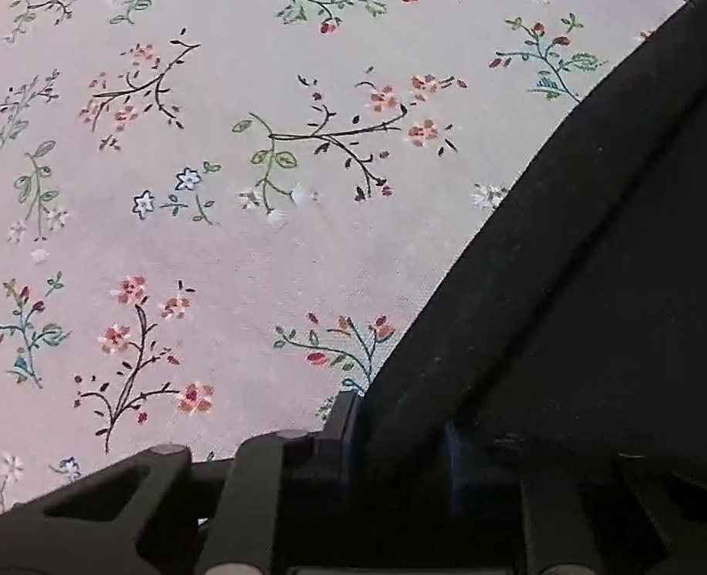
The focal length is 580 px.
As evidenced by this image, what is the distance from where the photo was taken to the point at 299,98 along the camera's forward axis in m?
0.20

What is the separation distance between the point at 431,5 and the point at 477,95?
47 mm

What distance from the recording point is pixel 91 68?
0.22 metres

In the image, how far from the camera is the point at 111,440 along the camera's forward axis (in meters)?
0.17

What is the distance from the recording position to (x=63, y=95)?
218 millimetres

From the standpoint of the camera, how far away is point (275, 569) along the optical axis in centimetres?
6.4

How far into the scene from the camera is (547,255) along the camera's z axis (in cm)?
15.1

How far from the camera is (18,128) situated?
0.22 m

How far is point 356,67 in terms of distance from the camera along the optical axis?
0.20m

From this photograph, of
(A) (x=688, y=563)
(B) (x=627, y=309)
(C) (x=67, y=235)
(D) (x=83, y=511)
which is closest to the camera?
(A) (x=688, y=563)

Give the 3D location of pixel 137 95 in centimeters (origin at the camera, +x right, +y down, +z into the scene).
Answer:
(-8.8, -7.6, 21.0)

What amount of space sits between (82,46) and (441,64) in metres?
0.16

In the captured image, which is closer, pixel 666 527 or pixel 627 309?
pixel 666 527

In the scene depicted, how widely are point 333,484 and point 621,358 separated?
90 mm

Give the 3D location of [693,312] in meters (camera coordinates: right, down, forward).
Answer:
(0.097, 0.008, 0.143)

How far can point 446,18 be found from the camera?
19.9 centimetres

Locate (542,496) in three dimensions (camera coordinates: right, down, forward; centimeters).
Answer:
(2.8, 3.2, 7.9)

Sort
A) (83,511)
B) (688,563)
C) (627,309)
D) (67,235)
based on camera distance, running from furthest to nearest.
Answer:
(67,235) → (627,309) → (83,511) → (688,563)

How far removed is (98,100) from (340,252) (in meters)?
0.13

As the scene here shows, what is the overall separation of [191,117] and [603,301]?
0.16 m

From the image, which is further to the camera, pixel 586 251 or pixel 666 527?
pixel 586 251

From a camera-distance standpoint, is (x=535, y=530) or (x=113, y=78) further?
(x=113, y=78)

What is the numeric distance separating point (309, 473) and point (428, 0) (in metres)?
0.18
